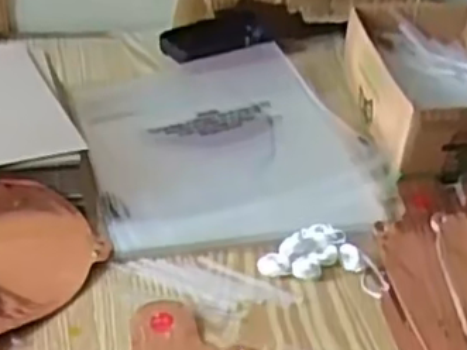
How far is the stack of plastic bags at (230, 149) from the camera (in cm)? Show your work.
Opposite edges: (106, 225), (379, 156)
Physical size ≈ 23.3 cm
Size in the image = √((379 − 106)² + (225 − 156)²) = 282 px
Focal length ≈ 830 px
Distance = focal length × physical size ÷ size in the image = 830 × 23.3 ÷ 282 = 68.6 cm
